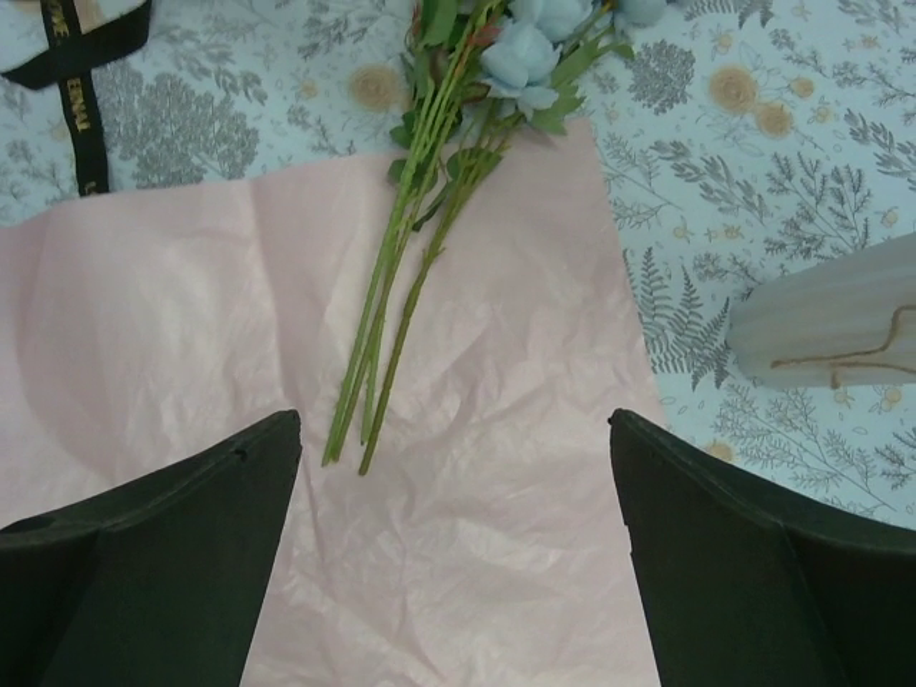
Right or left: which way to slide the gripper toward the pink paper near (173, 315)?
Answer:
Looks like left.
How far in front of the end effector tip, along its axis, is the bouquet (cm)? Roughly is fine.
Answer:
Still 30 cm.
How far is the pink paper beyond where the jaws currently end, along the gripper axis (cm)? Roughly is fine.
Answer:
21 cm along the approach axis.
